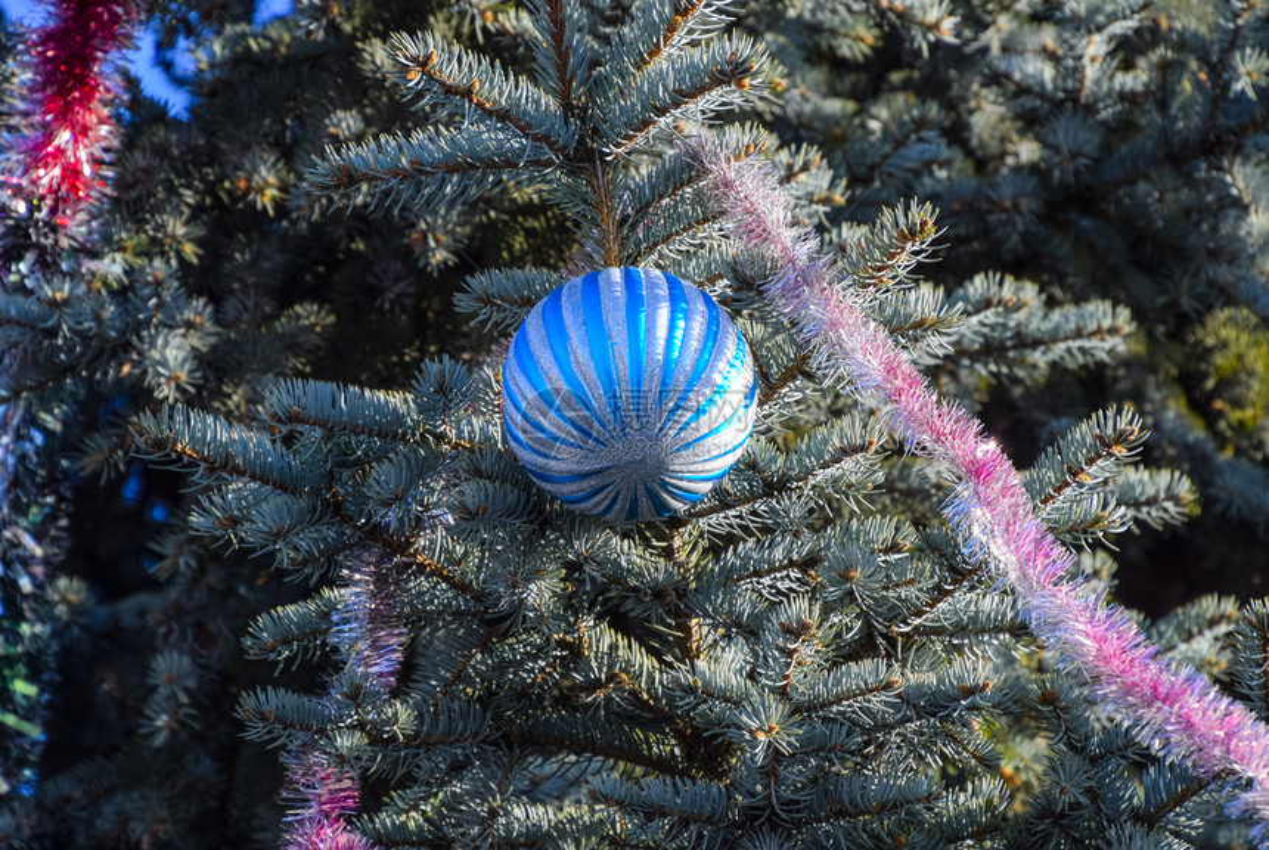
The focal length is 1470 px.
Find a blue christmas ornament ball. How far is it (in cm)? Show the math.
Location: (629, 394)
Edges: (502, 397), (756, 388)
Span in pixels = sqrt((756 - 502)^2 + (397 - 388)^2) = 254 px
Physical span: about 13.5 cm
Distance = focal length * physical span / span in pixels = 1470 * 13.5 / 254 = 78.1 cm
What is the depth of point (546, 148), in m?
0.856
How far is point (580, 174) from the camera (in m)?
0.885
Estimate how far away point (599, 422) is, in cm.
77.4
